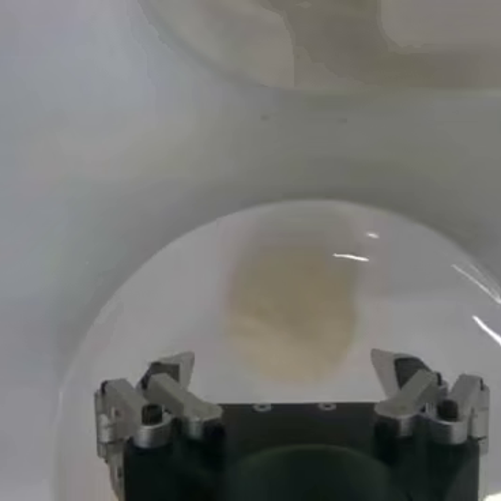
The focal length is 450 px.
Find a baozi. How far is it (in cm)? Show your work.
Position in the image: (287, 306)
Edge pixels: (292, 244), (292, 381)
Size in the image = 381 - 244 = 137 px
Physical size ≈ 9.0 cm
Distance = focal length · physical size / size in the image = 450 · 9.0 / 137 = 29.6 cm
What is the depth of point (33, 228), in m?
0.279
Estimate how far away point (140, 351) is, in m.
0.278
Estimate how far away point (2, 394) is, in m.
0.284
